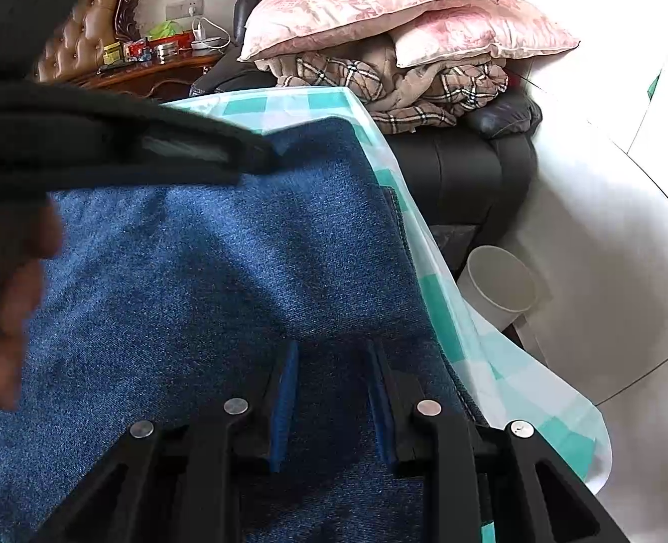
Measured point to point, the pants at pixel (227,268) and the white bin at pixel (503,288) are 85.3cm apart.
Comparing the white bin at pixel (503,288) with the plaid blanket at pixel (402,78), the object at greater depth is the white bin.
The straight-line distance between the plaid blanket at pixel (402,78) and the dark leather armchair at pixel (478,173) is 28.2cm.
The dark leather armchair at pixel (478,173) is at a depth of 65.4cm.
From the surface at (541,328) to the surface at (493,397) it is 82.1cm.
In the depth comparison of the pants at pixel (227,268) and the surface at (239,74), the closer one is the pants at pixel (227,268).
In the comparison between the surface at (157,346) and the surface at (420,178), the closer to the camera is the surface at (157,346).
